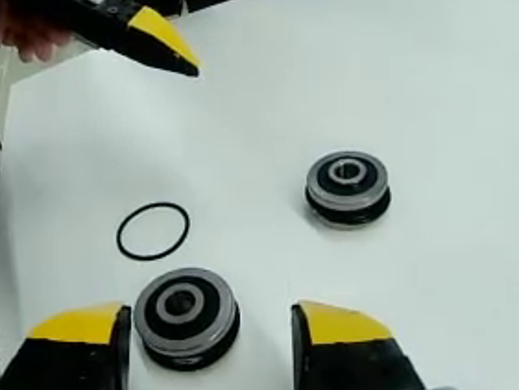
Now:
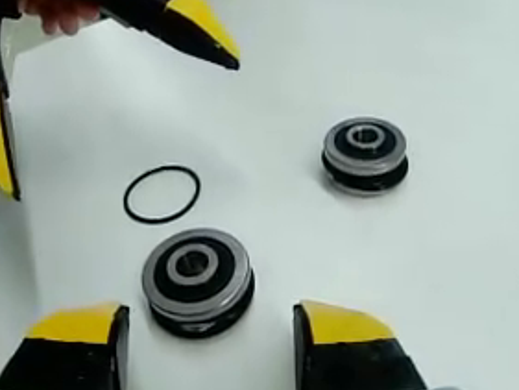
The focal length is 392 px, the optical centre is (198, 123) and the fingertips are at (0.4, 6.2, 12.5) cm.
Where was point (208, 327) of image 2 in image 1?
[197, 361]
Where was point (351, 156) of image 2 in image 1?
[334, 192]
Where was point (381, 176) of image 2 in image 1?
[364, 210]
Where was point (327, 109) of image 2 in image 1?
[311, 139]
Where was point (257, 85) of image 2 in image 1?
[239, 112]
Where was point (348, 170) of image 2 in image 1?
[331, 206]
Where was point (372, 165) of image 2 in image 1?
[354, 200]
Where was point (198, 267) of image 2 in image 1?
[186, 305]
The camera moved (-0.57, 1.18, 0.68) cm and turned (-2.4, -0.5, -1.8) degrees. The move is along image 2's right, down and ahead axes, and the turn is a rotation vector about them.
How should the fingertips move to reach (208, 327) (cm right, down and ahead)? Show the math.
In image 1: (197, 361)
Lens distortion: too large to triangulate
Estimated depth ≈ 12.7 cm
Right of the camera ≈ 0.4 cm
Down from the camera ≈ 7.3 cm
From the fingertips = (right, down, depth) − fingertips = (0.4, 7.3, 12.7) − (0.4, 6.2, 12.5) = (0.0, 1.1, 0.2) cm
Would the fingertips close on that exact spot? maybe
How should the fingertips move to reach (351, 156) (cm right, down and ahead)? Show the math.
In image 1: (334, 192)
Lens distortion: small
Corrected for the turn = (334, 192) rotated by (2.4, 0.5, 1.8) degrees = (335, 180)
Shift in y = 180 − 156 = 24 px
Pixels from centre = 180 − 123 = 57 px
Depth = (focal length × move down − pixels from centre × move ahead) ÷ shift = (392 × 1.18 − 57 × 0.68) ÷ 24 = (462.56 − 38.76) ÷ 24 = 423.8 ÷ 24 = 17.7 cm
Right of the camera ≈ 7.3 cm
Down from the camera ≈ 1.6 cm
From the fingertips = (right, down, depth) − fingertips = (7.3, 1.6, 17.7) − (0.4, 6.2, 12.5) = (6.9, -4.6, 5.2) cm
Would the fingertips close on that exact spot? no
